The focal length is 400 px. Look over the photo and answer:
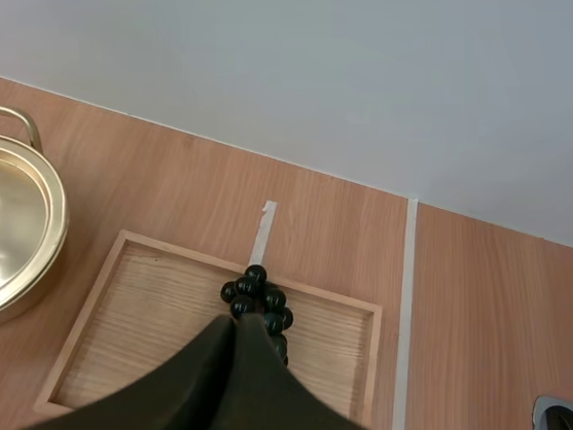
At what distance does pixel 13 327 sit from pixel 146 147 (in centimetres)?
22.0

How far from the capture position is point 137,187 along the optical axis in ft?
1.39

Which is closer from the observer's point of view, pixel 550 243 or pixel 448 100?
pixel 448 100

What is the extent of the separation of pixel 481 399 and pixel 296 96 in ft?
1.13

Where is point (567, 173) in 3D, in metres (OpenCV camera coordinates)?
(0.278, -0.041, 0.394)

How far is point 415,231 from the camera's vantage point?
461 millimetres

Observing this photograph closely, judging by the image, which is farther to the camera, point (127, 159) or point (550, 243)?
point (550, 243)

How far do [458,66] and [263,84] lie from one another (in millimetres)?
171

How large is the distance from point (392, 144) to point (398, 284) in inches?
5.82

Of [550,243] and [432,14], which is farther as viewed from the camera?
[550,243]

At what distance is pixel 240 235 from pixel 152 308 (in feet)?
0.37

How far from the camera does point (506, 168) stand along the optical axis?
40.6cm

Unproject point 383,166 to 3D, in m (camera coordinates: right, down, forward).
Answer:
(0.107, -0.054, 0.445)

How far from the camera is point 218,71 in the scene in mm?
380

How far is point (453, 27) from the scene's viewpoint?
0.971ft

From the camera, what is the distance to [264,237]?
42.3 cm

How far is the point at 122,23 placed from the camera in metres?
0.35

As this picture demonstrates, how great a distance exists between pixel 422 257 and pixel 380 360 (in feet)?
0.42

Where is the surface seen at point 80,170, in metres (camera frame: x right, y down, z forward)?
(-0.218, -0.047, 0.420)

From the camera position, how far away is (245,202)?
1.440 feet

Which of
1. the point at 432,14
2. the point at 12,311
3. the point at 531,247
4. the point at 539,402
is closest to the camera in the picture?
the point at 432,14

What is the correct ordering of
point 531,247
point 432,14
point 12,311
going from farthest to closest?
point 531,247 > point 12,311 > point 432,14

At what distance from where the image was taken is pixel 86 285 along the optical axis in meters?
0.36
